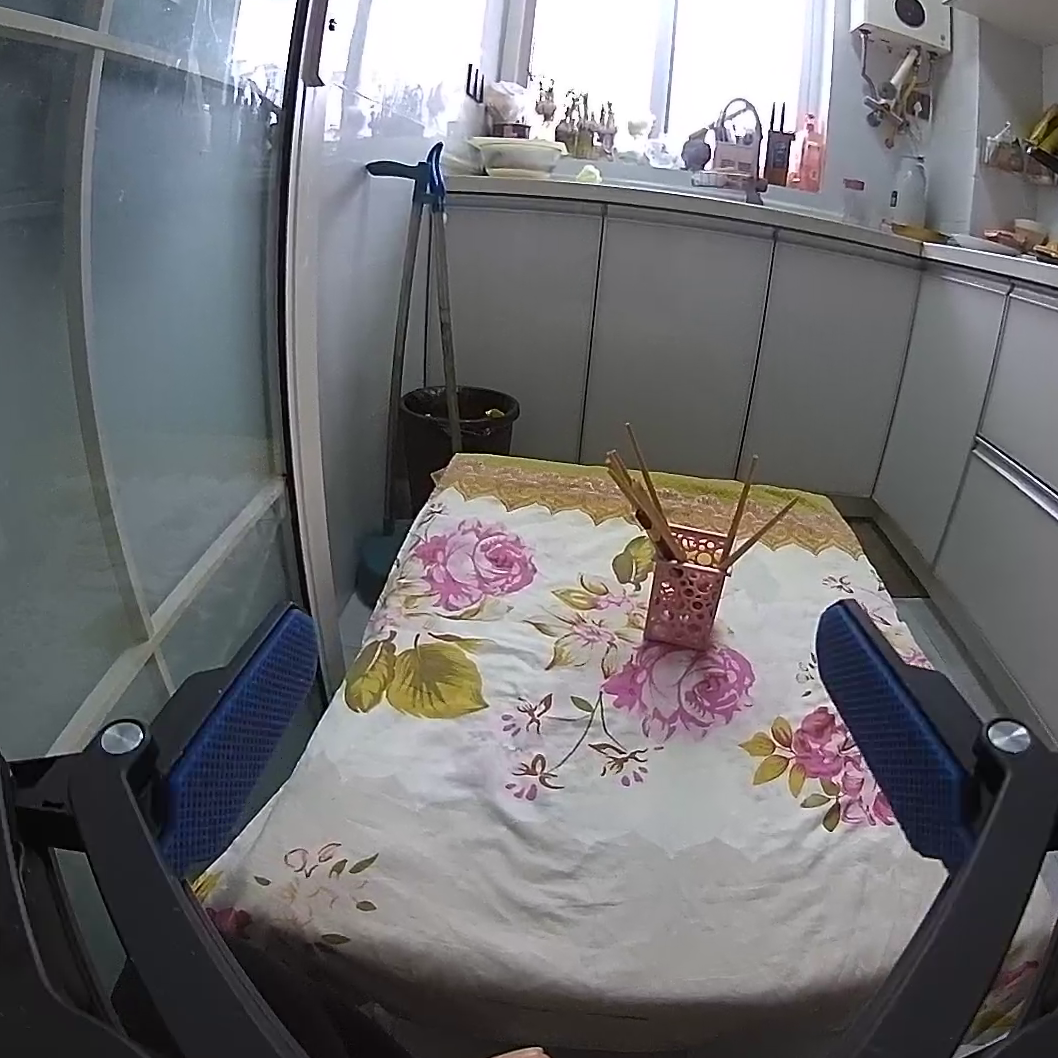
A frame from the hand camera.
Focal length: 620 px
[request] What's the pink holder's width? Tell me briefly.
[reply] Approximately 67 mm.
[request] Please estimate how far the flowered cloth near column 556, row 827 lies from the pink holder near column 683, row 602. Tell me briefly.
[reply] Just about 265 mm.
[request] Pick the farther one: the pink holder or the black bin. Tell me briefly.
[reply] I think the black bin.
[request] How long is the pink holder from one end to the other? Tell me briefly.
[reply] 123 mm end to end.
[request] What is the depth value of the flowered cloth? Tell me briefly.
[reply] About 379 mm from the camera.
